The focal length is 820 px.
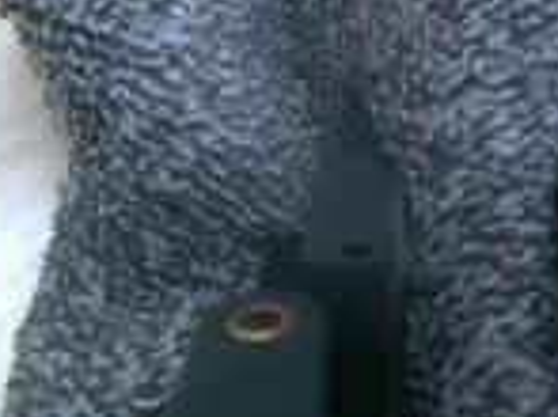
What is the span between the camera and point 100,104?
0.09 metres

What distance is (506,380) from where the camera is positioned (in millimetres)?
76

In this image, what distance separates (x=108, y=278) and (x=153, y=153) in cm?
1.5

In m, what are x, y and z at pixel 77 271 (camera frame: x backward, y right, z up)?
(-0.096, -0.022, -0.007)

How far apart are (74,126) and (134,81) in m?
0.01

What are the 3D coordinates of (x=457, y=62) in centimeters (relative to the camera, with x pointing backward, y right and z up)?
(-8.1, 1.8, 1.5)

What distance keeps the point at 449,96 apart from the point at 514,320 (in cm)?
2.3

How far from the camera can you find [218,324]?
0.07 metres

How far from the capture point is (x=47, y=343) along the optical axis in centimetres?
9.7

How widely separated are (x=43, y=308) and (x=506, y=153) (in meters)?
0.06

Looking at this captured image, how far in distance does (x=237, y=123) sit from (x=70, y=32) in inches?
0.83

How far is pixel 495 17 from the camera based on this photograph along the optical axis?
0.08 metres

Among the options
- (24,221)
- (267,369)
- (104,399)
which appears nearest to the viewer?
(267,369)

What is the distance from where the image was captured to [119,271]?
0.10m

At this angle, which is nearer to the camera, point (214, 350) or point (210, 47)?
point (214, 350)

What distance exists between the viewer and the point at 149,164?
0.09 m

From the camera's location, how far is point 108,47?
92 mm

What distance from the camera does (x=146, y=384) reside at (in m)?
0.09

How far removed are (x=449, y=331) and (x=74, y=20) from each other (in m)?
0.05

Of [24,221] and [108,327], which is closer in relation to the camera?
[108,327]

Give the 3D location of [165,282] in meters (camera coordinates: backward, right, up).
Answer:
(-0.095, -0.012, -0.008)

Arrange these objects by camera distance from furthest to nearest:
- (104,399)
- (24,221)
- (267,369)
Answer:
(24,221) → (104,399) → (267,369)
